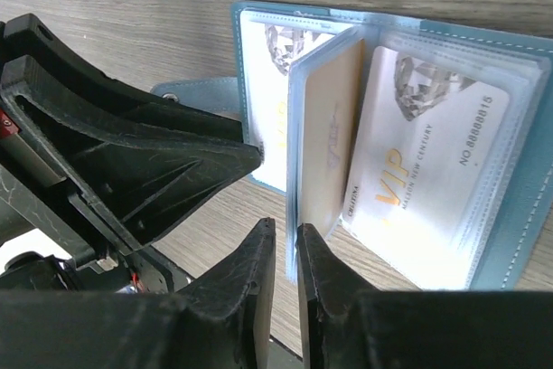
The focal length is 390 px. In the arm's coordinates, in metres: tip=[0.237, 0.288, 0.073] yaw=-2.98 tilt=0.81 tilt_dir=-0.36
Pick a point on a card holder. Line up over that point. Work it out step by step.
Card holder: pixel (430, 108)
Going straight down, the gripper lands at: (323, 206)
Offset right in the image ~ 0.036 m
Offset up in the image ~ 0.049 m
Image right, in the arm's axes = (cos(yaw), sin(yaw)) = (cos(-2.98), sin(-2.98)) = (-0.987, -0.161)
Image up, in the arm's axes = (-sin(yaw), cos(yaw)) = (0.161, -0.987)
Move = offset right * image right + offset up * image up = 0.036 * (-0.987, -0.161) + 0.049 * (0.161, -0.987) = (-0.028, -0.054) m
Target = tip + move = (0.237, 0.288) + (-0.028, -0.054) = (0.209, 0.234) m
Distance to move = sqrt((-0.028)**2 + (-0.054)**2) = 0.061 m
Lined up before moving (within 0.02 m)? 0.061 >= 0.02, so no
